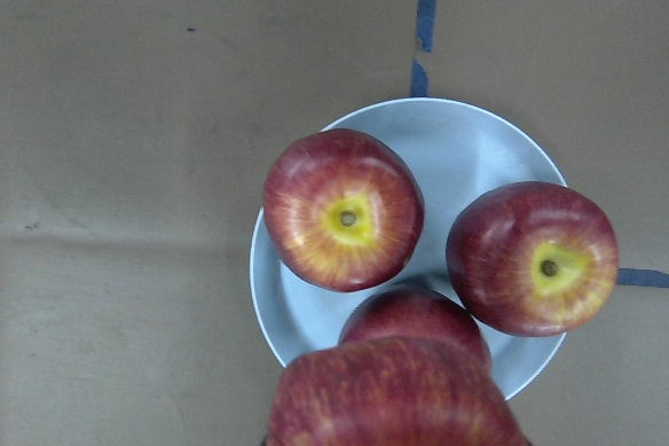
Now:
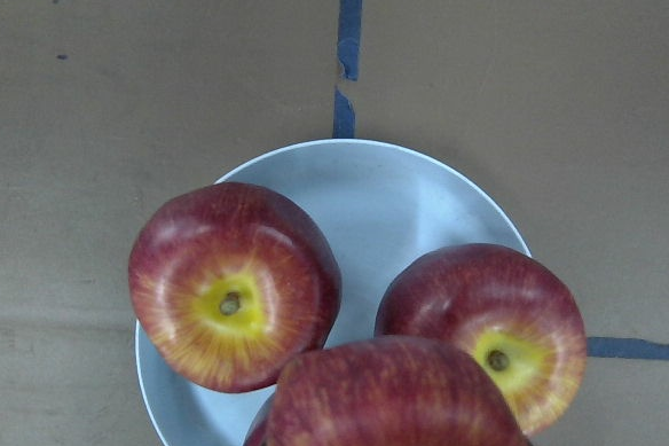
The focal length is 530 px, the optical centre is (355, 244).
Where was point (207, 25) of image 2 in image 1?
[310, 5]
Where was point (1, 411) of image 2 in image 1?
[130, 322]
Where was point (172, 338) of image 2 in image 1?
[304, 243]
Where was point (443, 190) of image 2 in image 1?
[500, 143]
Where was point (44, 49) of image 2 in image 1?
[176, 22]
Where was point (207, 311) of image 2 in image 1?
[332, 223]
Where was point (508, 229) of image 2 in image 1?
[553, 172]
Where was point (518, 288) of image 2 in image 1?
[567, 210]
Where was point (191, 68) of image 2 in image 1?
[296, 40]
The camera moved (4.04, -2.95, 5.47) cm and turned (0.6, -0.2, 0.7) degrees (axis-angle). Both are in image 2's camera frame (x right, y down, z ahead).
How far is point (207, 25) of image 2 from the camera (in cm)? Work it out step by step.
Match in image 1: (310, 5)
Lens distortion: small
With the camera's turn undone = (310, 5) rotated by (-0.6, 0.2, -0.7) degrees = (309, 12)
Shift in x = 309 - 207 = 102 px
Pixels from centre = 309 - 355 = -46 px
Depth = (focal length * move right - pixels from centre * move ahead) / shift = (530 * 4.04 - (-46) * 5.47) / 102 = (2141.2 - (-251.62)) / 102 = 2392.82 / 102 = 23.5 cm
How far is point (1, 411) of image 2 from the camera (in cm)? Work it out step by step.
Match in image 1: (130, 322)
Lens distortion: small
With the camera's turn undone = (130, 322) rotated by (-0.6, 0.2, -0.7) degrees = (133, 330)
Shift in x = 133 - 1 = 132 px
Pixels from centre = 133 - 355 = -222 px
Depth = (focal length * move right - pixels from centre * move ahead) / shift = (530 * 4.04 - (-222) * 5.47) / 132 = (2141.2 - (-1214.34)) / 132 = 3355.54 / 132 = 25.4 cm
